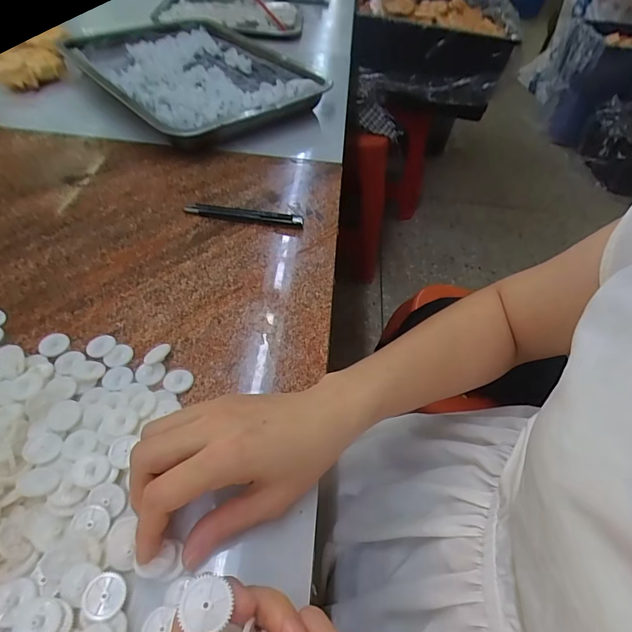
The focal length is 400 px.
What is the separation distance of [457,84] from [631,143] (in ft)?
4.212

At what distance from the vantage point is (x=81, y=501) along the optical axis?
248 mm

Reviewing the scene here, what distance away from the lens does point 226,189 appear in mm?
488

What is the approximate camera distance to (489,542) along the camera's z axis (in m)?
0.258

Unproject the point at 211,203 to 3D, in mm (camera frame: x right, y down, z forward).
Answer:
(-123, -133, 471)

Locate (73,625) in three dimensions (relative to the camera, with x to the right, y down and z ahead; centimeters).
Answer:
(-13.1, 16.7, 21.5)

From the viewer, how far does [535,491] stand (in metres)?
0.201

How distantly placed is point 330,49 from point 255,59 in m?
0.218

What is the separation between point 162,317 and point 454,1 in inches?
62.32

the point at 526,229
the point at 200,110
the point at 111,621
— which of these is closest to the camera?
the point at 111,621

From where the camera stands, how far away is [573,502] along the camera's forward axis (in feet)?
0.572

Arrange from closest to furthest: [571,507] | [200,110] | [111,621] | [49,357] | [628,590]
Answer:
1. [628,590]
2. [571,507]
3. [111,621]
4. [49,357]
5. [200,110]

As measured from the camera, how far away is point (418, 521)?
29.6 cm

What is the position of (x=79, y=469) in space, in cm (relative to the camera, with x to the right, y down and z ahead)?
(-15.0, 9.7, 25.4)

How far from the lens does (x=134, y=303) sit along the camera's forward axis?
363 mm

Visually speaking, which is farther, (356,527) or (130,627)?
(356,527)

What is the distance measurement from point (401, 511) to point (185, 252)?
0.314 metres

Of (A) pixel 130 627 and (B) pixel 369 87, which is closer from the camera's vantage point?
(A) pixel 130 627

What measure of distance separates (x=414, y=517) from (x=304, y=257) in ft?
0.845

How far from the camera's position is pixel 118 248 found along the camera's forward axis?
0.408 meters

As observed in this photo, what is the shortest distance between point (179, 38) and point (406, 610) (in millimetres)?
908

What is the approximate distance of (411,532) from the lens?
0.962 feet
